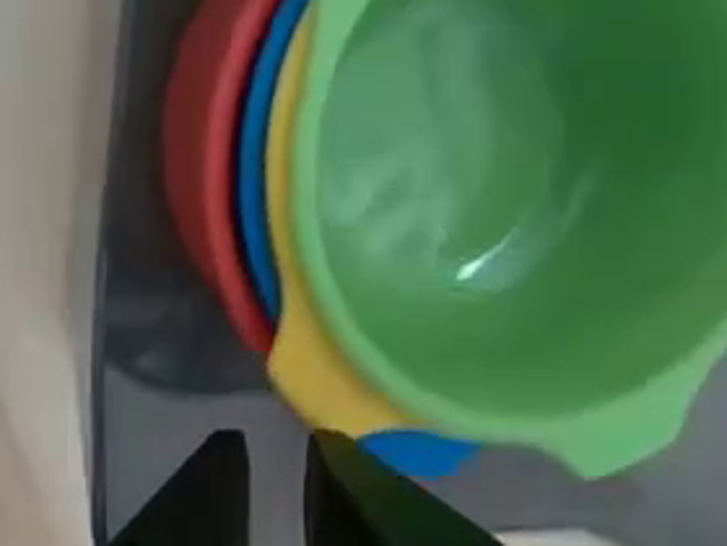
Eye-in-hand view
Question: Less than 10 inches from the camera: is that where the spot at pixel (151,133) is? Answer yes or no.
Answer: Yes

Question: Of the spot at pixel (162,35) and the spot at pixel (250,373), is the latter farther from the camera? Answer yes or no.
Answer: Yes

Question: Let me know the depth of the spot at pixel (63,347). Answer in inches. Roughly is fine.
Answer: 6 inches

Question: How far apart are the spot at pixel (190,425) and the spot at pixel (162,35) in real space, point to point (inches)? Roughly is fine.
Answer: 3 inches

